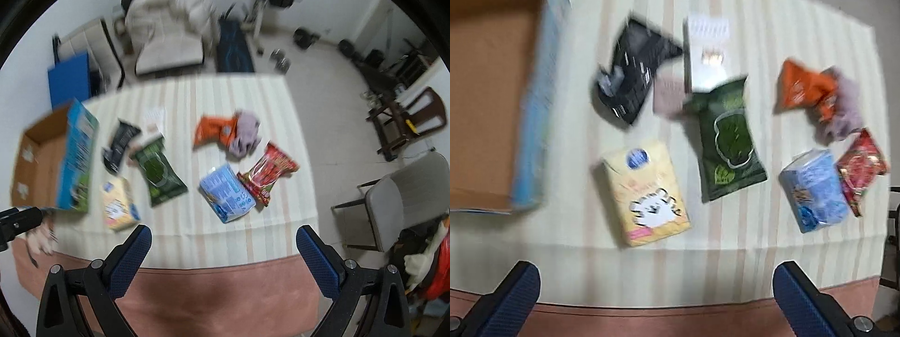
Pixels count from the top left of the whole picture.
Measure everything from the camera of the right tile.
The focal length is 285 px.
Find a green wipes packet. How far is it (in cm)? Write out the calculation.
Position in the image: (727, 139)
Opposite edges: (714, 89), (735, 191)
Apparent size = √((735 − 714)² + (191 − 89)²) = 104 px
True size ≈ 11.1 cm
Depth = focal length × true size / apparent size = 285 × 11.1 / 104 = 30.4 cm
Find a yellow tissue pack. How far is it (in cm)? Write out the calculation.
Position in the image: (646, 191)
Opposite edges: (632, 149), (659, 239)
Apparent size = √((659 − 632)² + (239 − 149)²) = 94 px
True size ≈ 9.0 cm
Depth = focal length × true size / apparent size = 285 × 9.0 / 94 = 27.3 cm
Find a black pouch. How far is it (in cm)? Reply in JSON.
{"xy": [632, 74], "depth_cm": 28.4}
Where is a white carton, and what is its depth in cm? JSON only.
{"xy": [706, 45], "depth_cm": 31.9}
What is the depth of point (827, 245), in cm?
34.1
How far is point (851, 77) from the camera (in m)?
0.353
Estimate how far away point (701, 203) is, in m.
0.316
